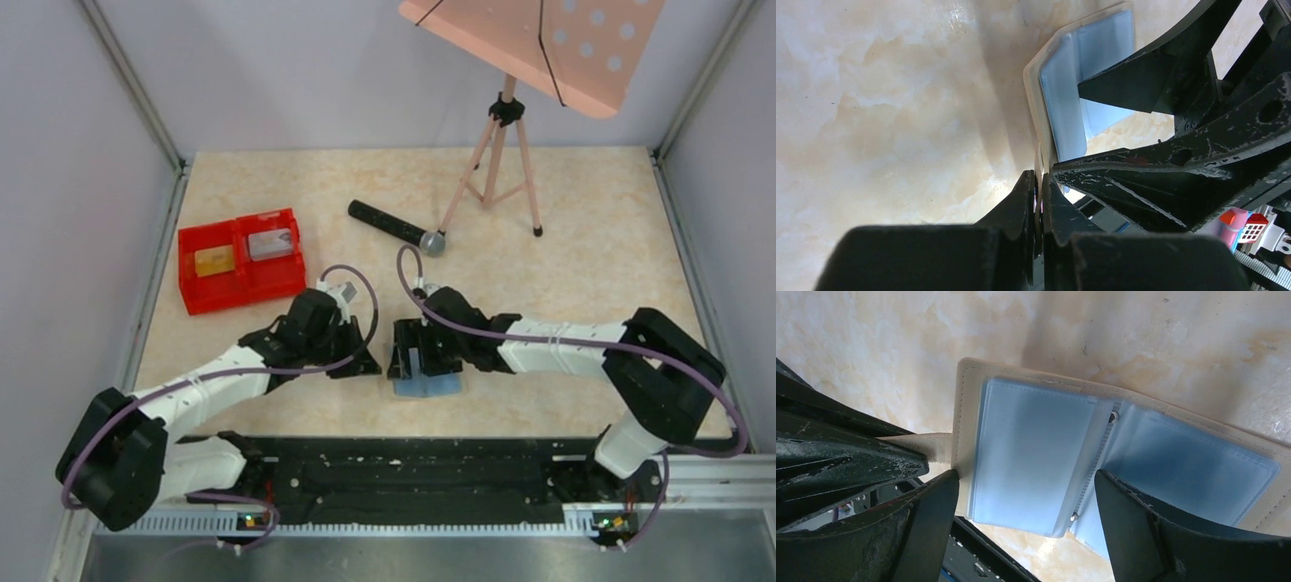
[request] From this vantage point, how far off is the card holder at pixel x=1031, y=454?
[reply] 13.4 centimetres
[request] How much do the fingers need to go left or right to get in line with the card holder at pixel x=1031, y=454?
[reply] 0.3 centimetres to the right
